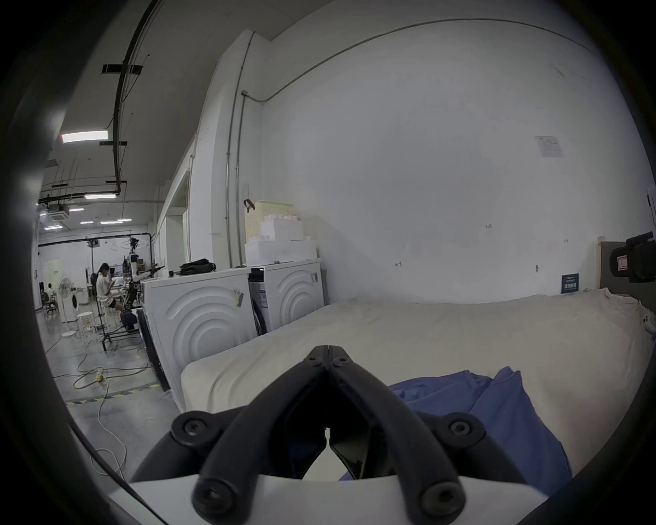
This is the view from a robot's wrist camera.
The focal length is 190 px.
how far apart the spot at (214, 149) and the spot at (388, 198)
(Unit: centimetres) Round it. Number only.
183
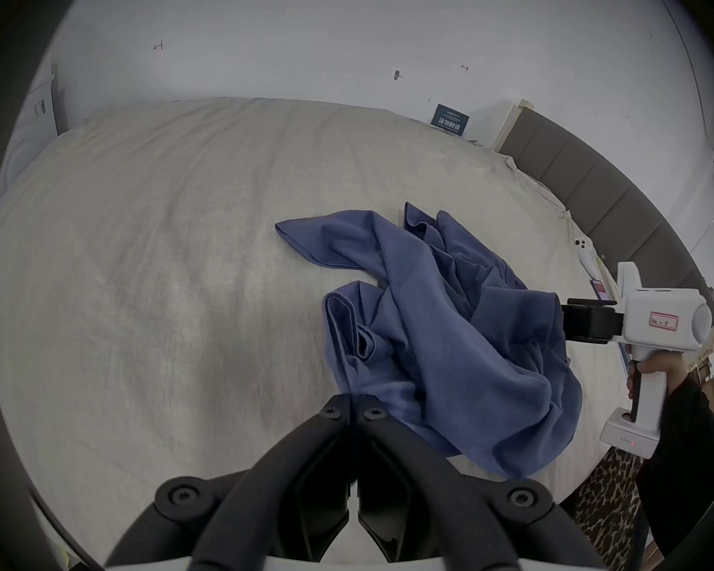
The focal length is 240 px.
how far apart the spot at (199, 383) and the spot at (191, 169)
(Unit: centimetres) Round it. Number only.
32
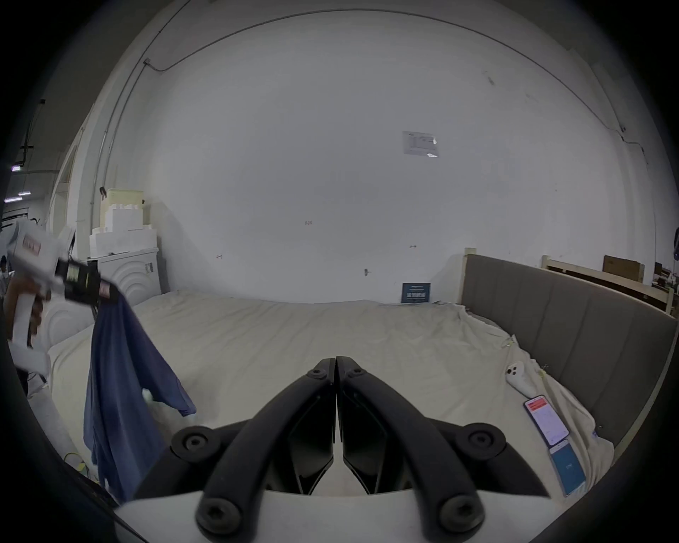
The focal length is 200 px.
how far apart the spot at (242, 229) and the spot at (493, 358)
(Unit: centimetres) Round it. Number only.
142
